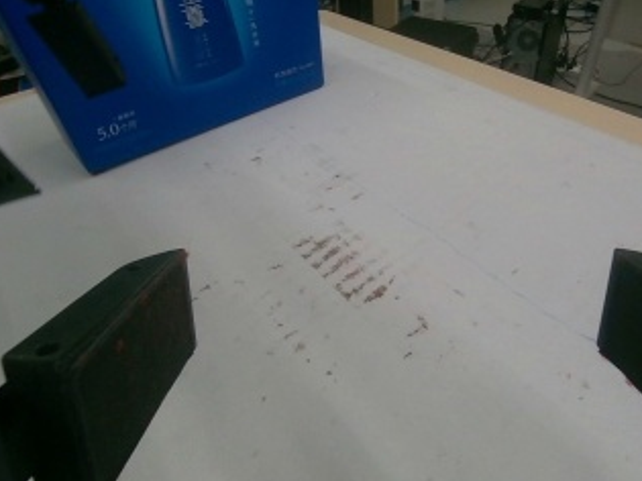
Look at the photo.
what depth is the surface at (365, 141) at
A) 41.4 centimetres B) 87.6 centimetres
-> A)
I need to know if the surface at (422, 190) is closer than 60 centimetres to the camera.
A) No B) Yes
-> B)
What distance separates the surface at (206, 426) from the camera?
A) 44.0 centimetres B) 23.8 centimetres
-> B)
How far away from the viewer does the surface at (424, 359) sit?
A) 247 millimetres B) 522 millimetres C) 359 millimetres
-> A)
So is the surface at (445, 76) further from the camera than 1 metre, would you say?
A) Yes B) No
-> B)
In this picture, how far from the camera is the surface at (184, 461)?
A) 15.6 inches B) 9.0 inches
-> B)
